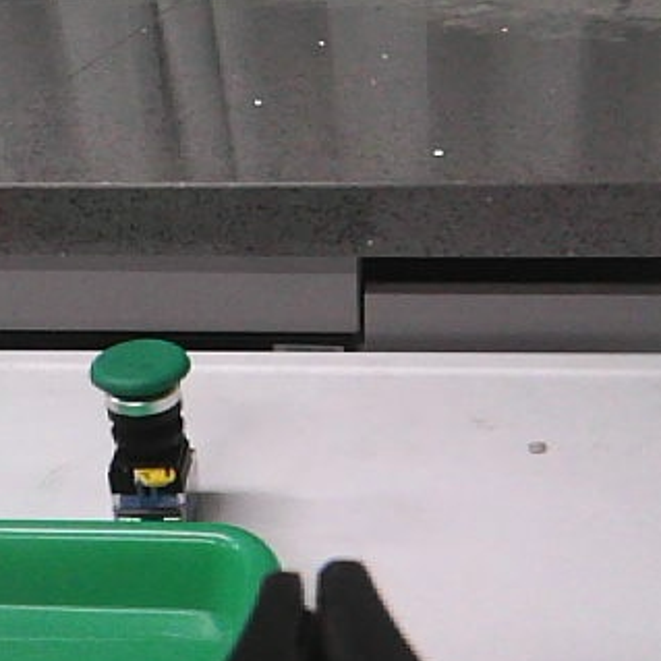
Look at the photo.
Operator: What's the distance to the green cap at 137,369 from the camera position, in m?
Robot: The camera is 0.39 m from the green cap at 137,369.
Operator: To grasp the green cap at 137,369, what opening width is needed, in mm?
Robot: Looks like 37 mm.
